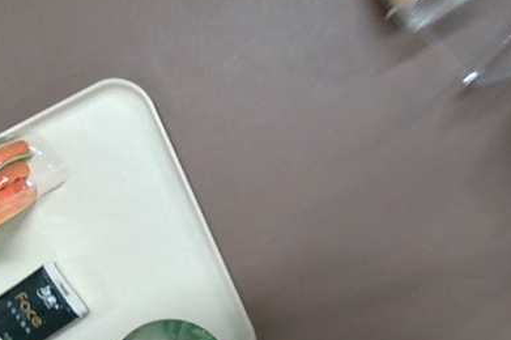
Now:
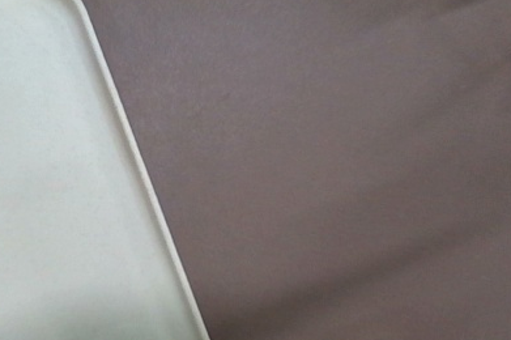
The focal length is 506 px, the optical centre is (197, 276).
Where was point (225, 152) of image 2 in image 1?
[242, 176]
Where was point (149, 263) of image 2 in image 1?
[199, 247]
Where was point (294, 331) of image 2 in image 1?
[294, 287]
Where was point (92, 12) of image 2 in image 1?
[156, 99]
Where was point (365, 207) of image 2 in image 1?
[338, 205]
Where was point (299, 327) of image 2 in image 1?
[297, 285]
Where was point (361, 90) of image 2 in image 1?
[331, 128]
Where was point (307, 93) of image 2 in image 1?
[294, 134]
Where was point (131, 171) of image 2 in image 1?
[185, 193]
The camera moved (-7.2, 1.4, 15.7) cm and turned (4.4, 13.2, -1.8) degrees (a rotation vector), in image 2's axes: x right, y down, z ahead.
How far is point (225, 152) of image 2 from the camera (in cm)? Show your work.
Match in image 1: (242, 176)
Lens distortion: small
Without the rotation = (242, 176) rotated by (-4.4, -13.2, 1.8) degrees = (127, 215)
Parallax in x = 127 - 225 = -98 px
Pixels from centre = 127 - 197 = -70 px
Depth = (focal length * move right - pixels from centre * move ahead) / parallax = (506 * (-7.2) - (-70) * 15.7) / (-98) = (-3643.2 - (-1099)) / (-98) = -2544.2 / (-98) = 26.0 cm
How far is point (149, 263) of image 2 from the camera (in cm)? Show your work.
Match in image 1: (199, 247)
Lens distortion: small
Without the rotation = (199, 247) rotated by (-4.4, -13.2, 1.8) degrees = (81, 284)
Parallax in x = 81 - 149 = -68 px
Pixels from centre = 81 - 197 = -116 px
Depth = (focal length * move right - pixels from centre * move ahead) / parallax = (506 * (-7.2) - (-116) * 15.7) / (-68) = (-3643.2 - (-1821.2)) / (-68) = -1822 / (-68) = 26.8 cm
